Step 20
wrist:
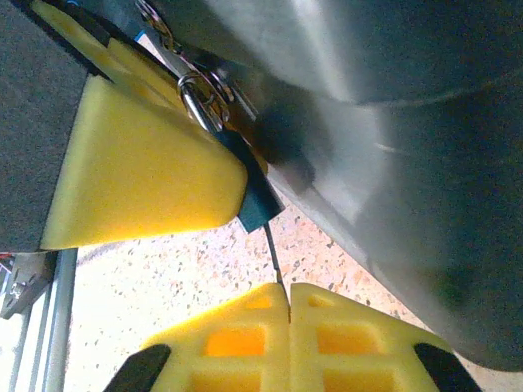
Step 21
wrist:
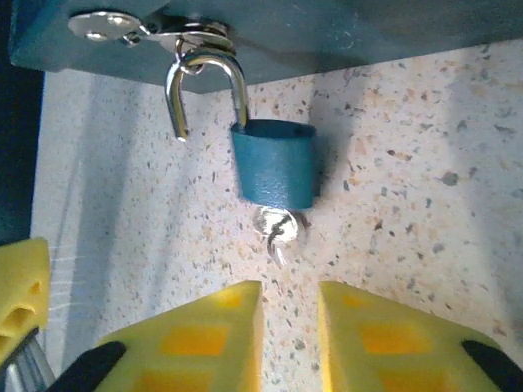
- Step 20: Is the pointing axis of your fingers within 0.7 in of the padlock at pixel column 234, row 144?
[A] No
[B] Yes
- [A]
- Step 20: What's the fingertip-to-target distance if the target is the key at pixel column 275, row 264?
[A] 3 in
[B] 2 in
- [A]
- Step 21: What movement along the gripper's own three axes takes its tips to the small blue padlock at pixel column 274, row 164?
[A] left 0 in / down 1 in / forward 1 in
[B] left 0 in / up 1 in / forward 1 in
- [B]
